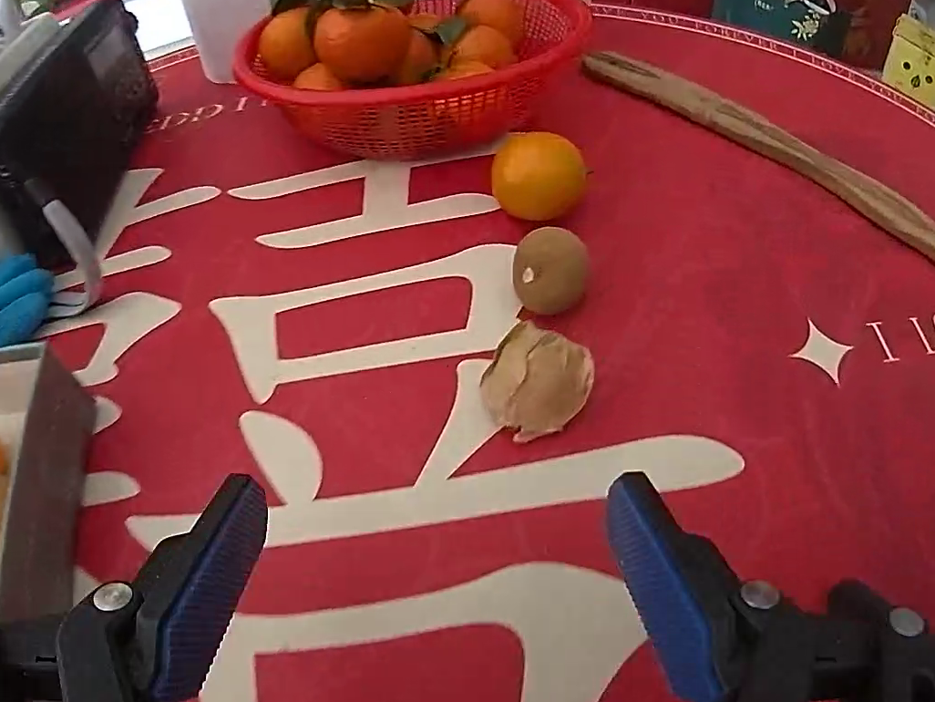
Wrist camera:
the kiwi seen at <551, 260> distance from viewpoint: 0.17 metres
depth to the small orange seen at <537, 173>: 0.19 metres
